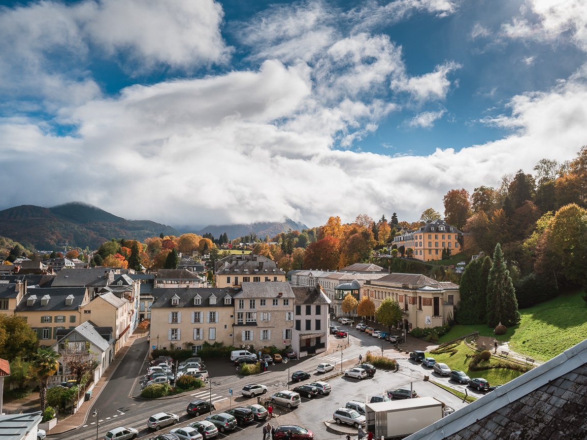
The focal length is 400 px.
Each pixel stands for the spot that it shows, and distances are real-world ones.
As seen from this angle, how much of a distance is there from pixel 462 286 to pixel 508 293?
912 centimetres

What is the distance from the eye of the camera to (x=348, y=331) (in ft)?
212

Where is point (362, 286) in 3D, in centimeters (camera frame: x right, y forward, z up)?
(1358, 7991, -1321)

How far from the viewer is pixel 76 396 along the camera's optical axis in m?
32.9

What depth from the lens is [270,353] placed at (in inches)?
1976

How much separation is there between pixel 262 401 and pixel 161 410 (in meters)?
8.26

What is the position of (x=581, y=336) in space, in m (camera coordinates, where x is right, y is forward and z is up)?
(28.69, 41.17, -11.62)

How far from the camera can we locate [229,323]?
52.0 m

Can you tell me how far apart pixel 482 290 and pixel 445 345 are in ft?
45.8

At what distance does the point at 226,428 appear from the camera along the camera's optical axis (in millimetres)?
28217

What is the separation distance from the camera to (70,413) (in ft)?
105

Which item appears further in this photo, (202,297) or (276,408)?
(202,297)

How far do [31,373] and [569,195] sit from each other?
8746 cm

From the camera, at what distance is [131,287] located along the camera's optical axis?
71.1 meters

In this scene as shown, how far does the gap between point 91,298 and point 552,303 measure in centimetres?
6614

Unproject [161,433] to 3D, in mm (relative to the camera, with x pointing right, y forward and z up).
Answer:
(-9207, 27934, -14923)

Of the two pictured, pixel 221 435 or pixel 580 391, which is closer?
pixel 580 391

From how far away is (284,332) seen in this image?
174ft

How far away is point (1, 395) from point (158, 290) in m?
23.7

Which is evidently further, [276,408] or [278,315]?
[278,315]

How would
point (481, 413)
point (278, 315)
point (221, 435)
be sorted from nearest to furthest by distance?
point (481, 413) → point (221, 435) → point (278, 315)

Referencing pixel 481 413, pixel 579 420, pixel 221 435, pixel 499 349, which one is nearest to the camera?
pixel 579 420

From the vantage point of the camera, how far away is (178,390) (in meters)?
37.3
